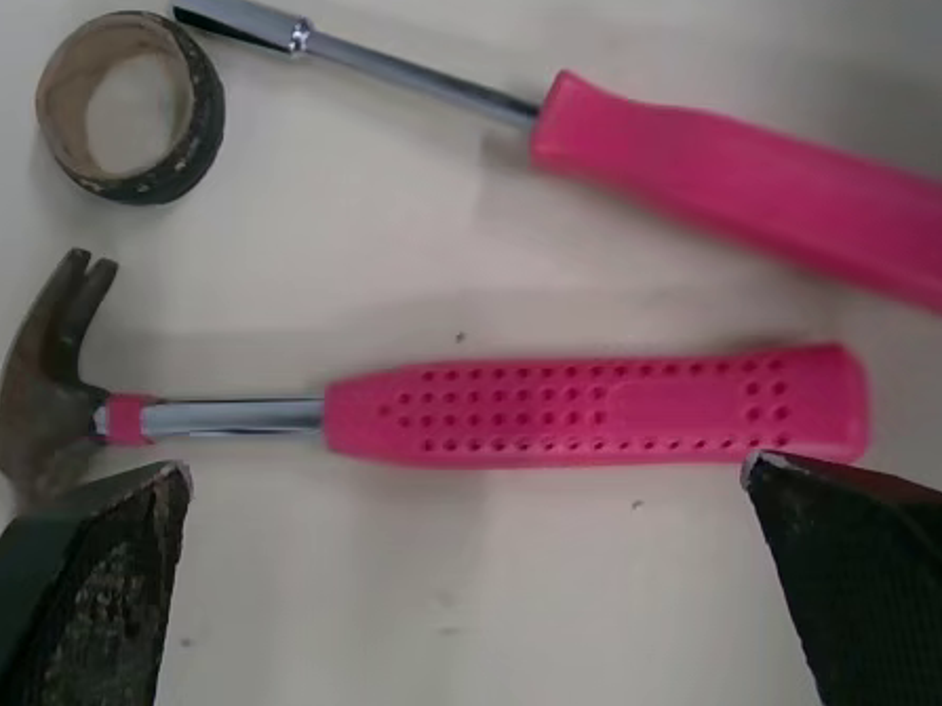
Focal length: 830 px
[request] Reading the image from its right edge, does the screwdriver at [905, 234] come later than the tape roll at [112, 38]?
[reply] no
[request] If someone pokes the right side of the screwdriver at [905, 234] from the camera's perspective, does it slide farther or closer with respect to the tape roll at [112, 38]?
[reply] closer
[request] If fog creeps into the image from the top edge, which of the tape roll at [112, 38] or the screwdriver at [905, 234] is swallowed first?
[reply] the tape roll
